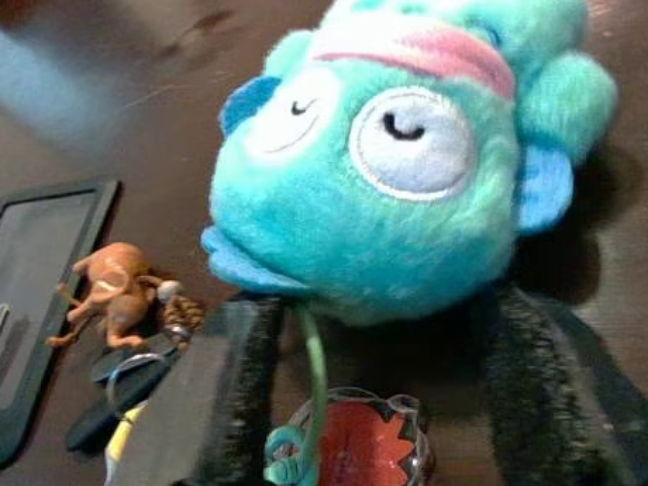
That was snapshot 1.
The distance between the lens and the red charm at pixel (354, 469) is 4 in.
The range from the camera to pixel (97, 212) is 8 in.
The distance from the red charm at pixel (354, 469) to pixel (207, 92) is 6 in.
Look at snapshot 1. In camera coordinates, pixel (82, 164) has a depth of 9 in.
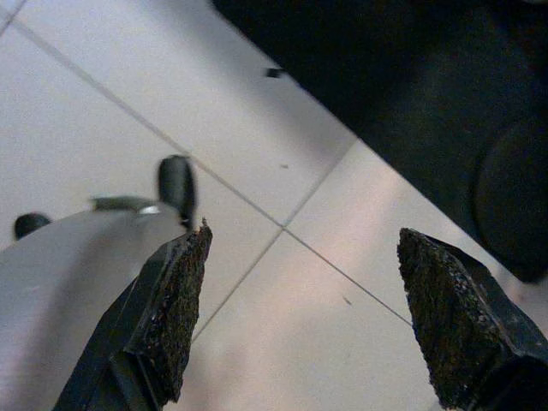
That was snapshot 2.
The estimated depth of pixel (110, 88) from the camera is 23 in.
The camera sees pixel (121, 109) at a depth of 23 in.
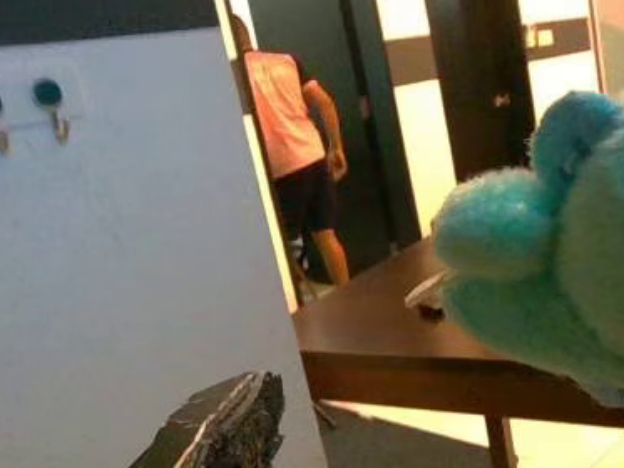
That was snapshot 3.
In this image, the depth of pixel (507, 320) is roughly 4 in.
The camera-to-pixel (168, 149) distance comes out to 22 in.
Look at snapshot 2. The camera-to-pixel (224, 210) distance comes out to 25 in.
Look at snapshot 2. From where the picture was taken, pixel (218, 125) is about 24 in away.
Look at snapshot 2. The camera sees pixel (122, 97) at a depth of 24 in.
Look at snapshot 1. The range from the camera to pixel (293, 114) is 4 in.
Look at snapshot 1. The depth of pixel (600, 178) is 5 in.
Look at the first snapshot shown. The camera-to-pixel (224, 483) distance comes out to 3 in.
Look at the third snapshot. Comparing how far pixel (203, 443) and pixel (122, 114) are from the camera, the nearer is pixel (203, 443).
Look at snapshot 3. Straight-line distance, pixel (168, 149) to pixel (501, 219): 18 in.
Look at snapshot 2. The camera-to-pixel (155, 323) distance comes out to 3 in.
